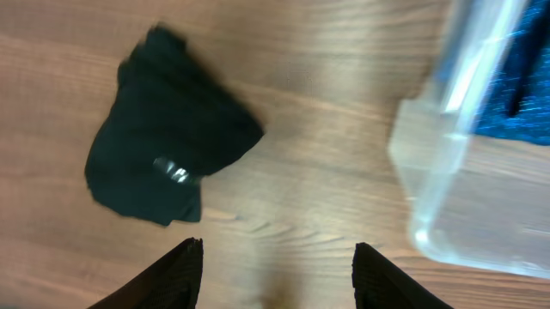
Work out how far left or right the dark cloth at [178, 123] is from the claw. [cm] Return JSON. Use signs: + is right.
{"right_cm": -10.3}

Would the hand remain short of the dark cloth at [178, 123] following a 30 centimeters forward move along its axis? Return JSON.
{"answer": false}

